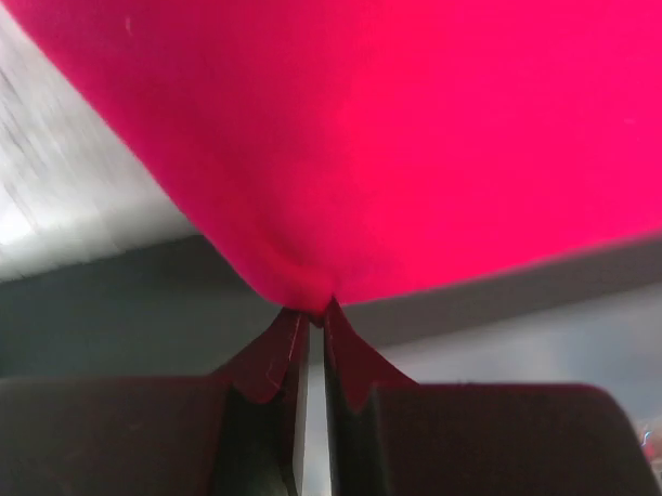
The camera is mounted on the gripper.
Pixel [581, 24] and pixel [47, 309]: distance, in cm? Number only.
17.8
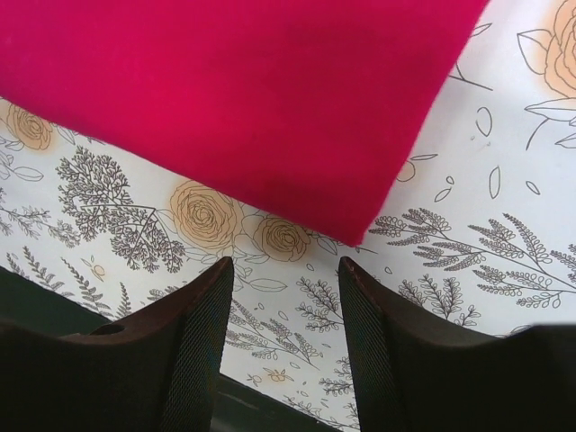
Pixel [414, 368] and pixel [264, 133]: distance, in cm? Number only.
11.3
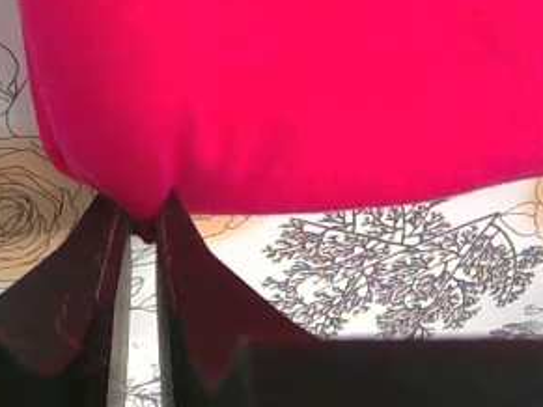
Pixel [19, 254] and pixel [135, 43]: distance, in cm? Number only.
5.6
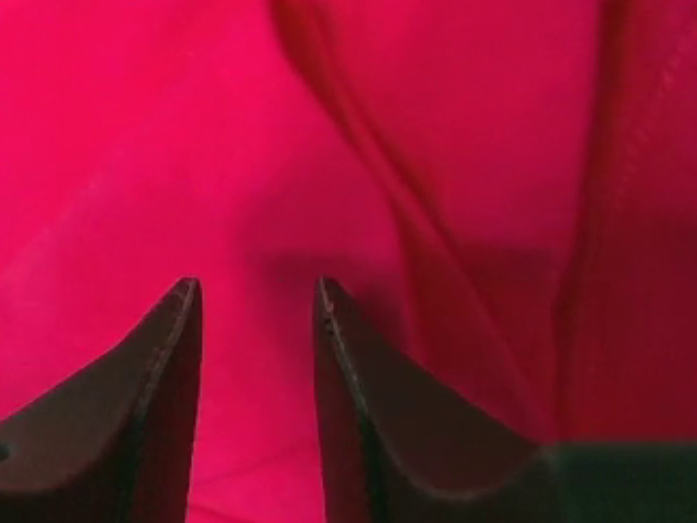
Pixel [418, 171] and pixel [631, 306]: distance, in cm? Number only.
4.0
